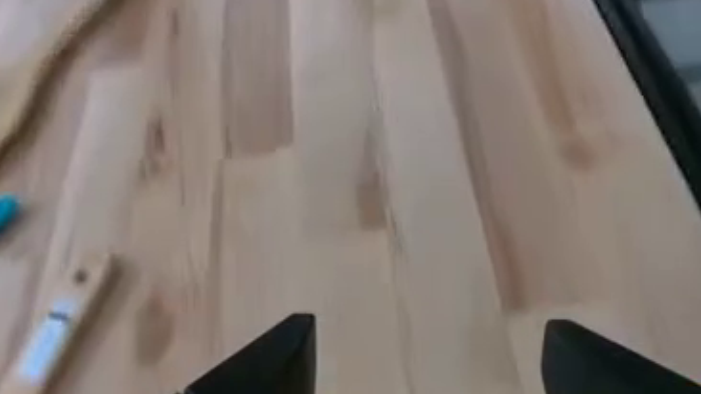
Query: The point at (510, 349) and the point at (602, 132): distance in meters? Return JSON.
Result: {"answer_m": 0.127}
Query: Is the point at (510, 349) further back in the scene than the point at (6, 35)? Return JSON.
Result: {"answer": false}
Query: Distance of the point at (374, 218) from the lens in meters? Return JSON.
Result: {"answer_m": 0.299}
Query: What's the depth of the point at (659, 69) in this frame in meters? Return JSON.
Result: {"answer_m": 0.324}
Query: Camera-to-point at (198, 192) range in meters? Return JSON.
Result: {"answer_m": 0.332}
